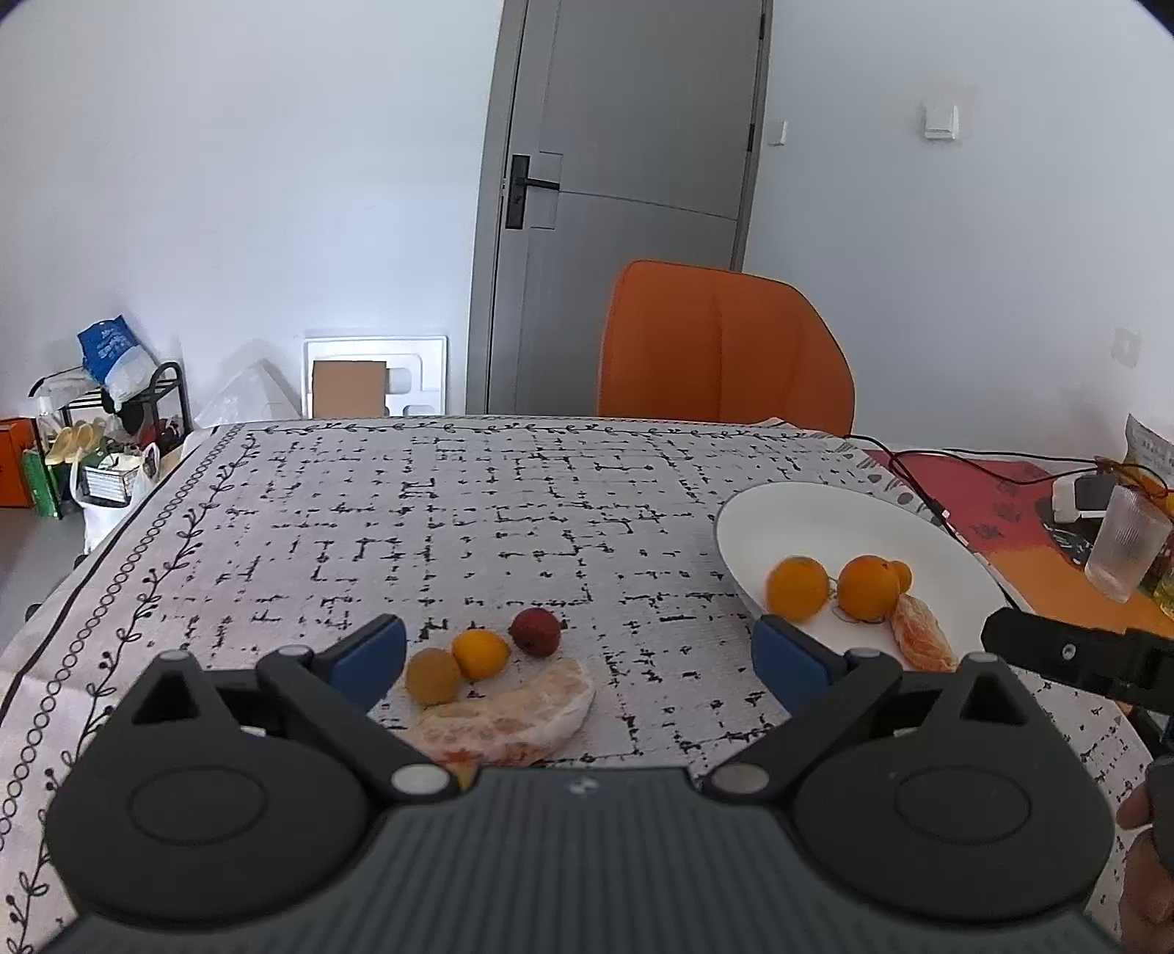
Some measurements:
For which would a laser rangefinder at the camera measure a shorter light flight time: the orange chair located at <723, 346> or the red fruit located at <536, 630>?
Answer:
the red fruit
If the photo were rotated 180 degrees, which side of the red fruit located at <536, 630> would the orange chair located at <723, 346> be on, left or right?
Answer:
left
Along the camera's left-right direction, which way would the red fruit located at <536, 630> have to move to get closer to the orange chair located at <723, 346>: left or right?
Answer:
right
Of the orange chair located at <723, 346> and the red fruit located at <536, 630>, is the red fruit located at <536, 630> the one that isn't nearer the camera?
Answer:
no
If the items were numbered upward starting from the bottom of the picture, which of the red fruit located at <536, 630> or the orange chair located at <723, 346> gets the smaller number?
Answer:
the red fruit
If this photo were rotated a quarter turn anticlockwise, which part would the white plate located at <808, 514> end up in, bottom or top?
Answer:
top
